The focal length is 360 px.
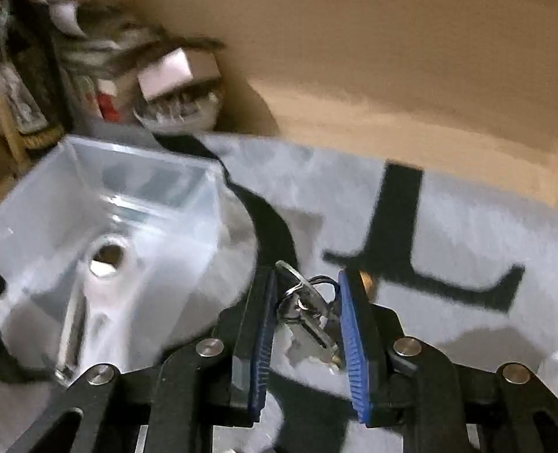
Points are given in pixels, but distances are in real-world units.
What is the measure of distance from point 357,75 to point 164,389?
377 millimetres

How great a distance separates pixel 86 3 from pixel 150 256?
0.994 ft

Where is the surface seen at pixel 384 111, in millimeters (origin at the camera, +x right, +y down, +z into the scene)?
(121, -131, 384)

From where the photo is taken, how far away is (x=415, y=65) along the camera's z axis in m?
0.33

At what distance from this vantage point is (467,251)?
29.0 centimetres

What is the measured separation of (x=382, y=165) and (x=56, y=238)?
0.34 meters

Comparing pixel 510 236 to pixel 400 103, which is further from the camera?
pixel 400 103

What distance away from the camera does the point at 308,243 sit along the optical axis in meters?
0.31

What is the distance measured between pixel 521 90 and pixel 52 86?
51.8cm

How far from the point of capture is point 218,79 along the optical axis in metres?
0.42

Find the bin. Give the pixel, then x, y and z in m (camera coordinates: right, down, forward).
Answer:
(92, 214), at (-0.186, -0.009, 0.323)

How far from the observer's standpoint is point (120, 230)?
31.1 cm

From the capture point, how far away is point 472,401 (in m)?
0.06

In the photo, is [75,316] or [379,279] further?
[379,279]

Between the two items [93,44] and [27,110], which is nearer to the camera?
[27,110]

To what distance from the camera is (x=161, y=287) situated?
27.2cm

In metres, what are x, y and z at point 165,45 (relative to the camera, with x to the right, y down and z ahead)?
(-0.133, -0.203, 0.359)

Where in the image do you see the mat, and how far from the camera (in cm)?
[487, 225], 29.8 cm

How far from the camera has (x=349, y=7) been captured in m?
0.32
